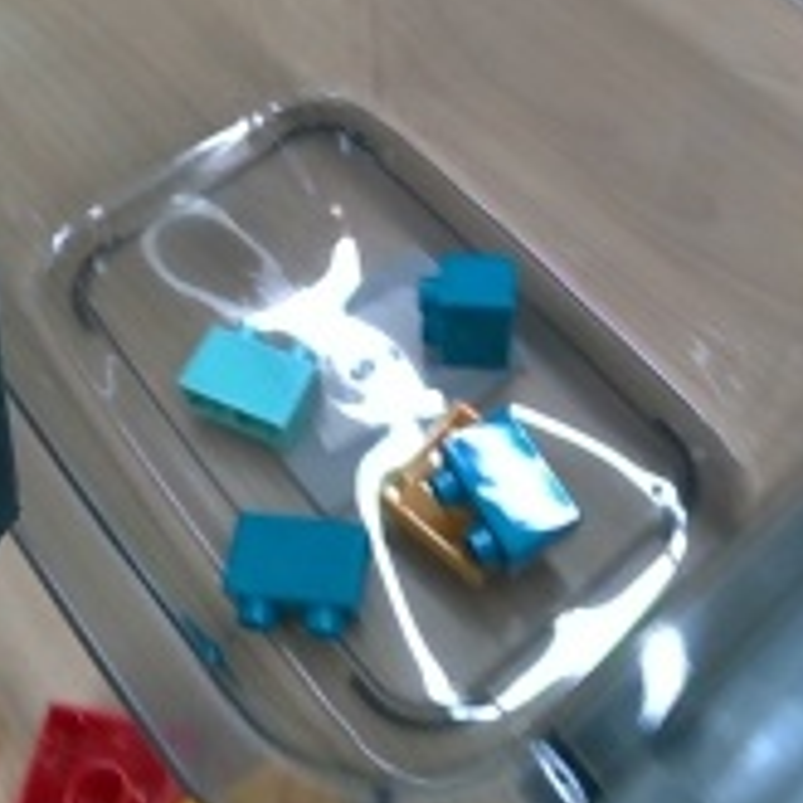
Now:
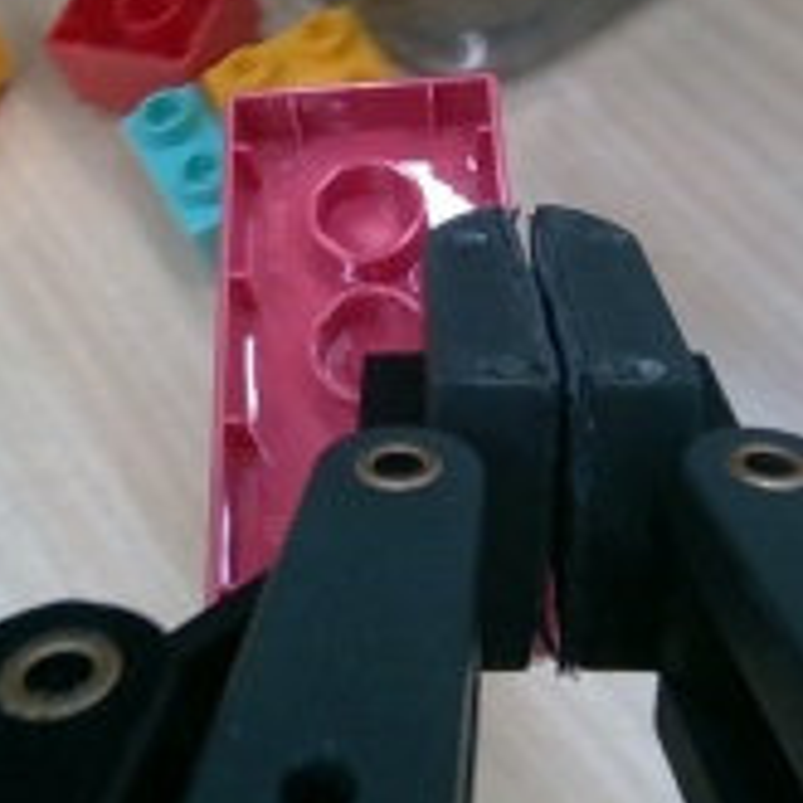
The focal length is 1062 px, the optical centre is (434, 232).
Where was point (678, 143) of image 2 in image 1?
out of view
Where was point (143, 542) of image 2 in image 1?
out of view
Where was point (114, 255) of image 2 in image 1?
out of view
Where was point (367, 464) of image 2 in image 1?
on the gripper
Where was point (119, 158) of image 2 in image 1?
out of view
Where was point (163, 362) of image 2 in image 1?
out of view
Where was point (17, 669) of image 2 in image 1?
on the gripper
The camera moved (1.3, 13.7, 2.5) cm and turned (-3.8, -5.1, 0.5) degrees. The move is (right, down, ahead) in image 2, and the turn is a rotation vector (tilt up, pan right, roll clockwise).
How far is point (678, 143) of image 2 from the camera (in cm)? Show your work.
Same point in image 1: out of view, so can't triangulate
Estimated depth ~ 20.5 cm
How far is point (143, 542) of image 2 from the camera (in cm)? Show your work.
Same point in image 1: out of view, so can't triangulate
Estimated depth ~ 17.4 cm
